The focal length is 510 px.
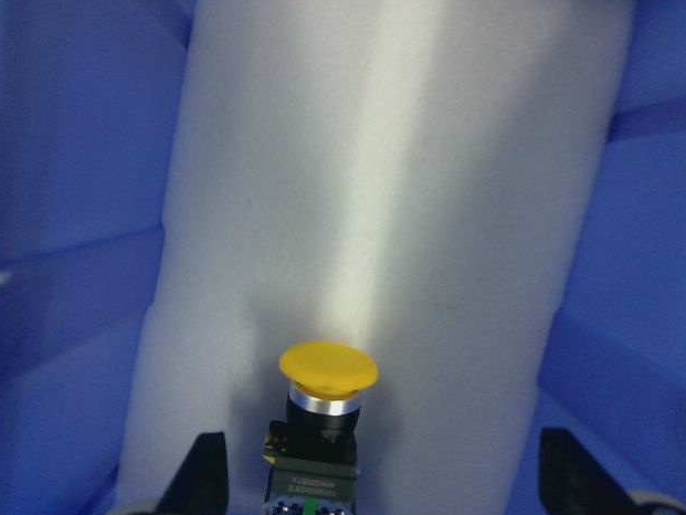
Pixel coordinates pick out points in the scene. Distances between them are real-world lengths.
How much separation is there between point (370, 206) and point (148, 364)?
0.381ft

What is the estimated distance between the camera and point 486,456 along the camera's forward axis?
23.0 cm

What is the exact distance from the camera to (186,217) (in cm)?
21.2

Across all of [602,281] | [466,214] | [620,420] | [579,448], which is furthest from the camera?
[466,214]

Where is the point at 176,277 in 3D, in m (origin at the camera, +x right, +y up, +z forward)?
(-0.070, -0.009, 0.215)

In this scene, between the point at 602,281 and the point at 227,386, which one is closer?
the point at 602,281

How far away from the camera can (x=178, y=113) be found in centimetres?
20.6

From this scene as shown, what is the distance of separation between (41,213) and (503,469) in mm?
208

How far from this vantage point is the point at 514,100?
210mm

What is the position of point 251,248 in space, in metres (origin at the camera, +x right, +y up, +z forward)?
(-0.038, 0.004, 0.215)

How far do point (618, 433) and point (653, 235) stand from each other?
67 millimetres

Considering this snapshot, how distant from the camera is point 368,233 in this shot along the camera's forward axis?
0.216 meters

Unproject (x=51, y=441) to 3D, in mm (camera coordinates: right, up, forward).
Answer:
(-89, -56, 155)

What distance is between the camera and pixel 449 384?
22.5 cm

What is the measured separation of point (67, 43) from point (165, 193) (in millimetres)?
92

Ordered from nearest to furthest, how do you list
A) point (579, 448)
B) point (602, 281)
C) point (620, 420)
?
point (579, 448) → point (620, 420) → point (602, 281)

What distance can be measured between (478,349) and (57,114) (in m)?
0.178

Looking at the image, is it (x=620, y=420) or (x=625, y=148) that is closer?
(x=620, y=420)

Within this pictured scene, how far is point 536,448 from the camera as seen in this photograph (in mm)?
219

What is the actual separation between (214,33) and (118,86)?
65 mm

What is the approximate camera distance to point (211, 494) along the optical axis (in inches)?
5.12

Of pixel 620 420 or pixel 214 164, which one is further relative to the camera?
pixel 214 164

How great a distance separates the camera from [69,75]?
0.125m
